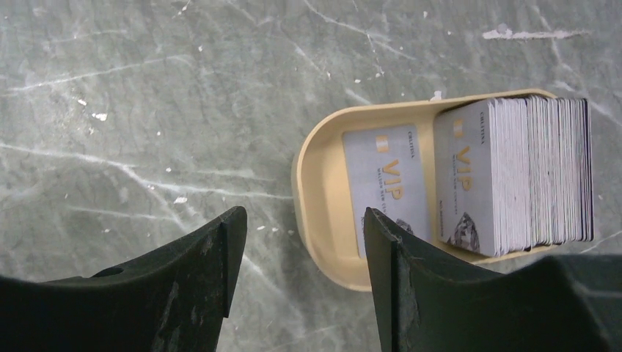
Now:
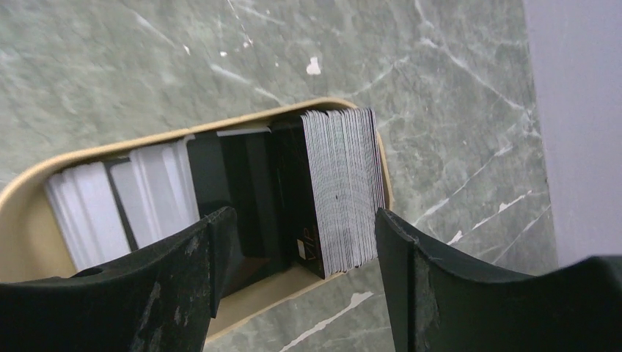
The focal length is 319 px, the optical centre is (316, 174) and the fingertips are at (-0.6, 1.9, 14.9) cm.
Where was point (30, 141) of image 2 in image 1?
[206, 134]
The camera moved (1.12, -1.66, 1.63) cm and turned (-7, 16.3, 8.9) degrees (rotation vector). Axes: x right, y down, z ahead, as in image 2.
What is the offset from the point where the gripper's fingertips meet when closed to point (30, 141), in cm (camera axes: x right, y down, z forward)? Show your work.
In image 1: (206, 134)
Lens distortion: small
Corrected for the turn = (206, 134) rotated by (7, -16.3, -8.9) degrees = (77, 112)
Parallax in x = 77 - 30 = 47 px
Pixels from centre = 77 - 316 = -239 px
Depth = (focal length · move right - pixels from centre · move ahead) / parallax = (319 · 1.12 - (-239) · 1.63) / 47 = (357.28 - (-389.57)) / 47 = 746.85 / 47 = 15.9 cm
Right of the camera ≈ -14.5 cm
Down from the camera ≈ -1.6 cm
Offset = (right, down, depth) - fingertips = (-14.5, -1.6, 15.9) - (-0.6, 1.9, 14.9) = (-13.9, -3.5, 1.0) cm
Would closing now pinch that exact spot? no
